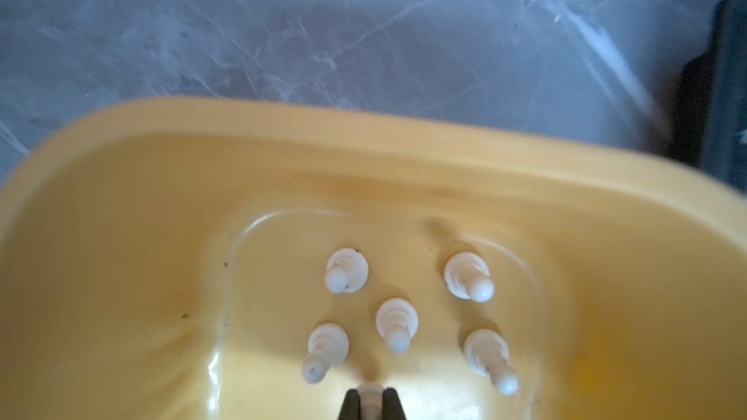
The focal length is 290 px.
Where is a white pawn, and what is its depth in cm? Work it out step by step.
Position in the image: (486, 347)
Edges: (479, 329), (500, 392)
Size in the image = sqrt((500 - 479)^2 + (392 - 329)^2) = 66 px
Real size ≈ 2.2 cm
Distance from the camera = focal length * real size / size in the image = 290 * 2.2 / 66 = 9.7 cm
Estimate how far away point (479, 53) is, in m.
0.10
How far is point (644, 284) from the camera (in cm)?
6.5
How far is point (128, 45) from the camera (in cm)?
11.7
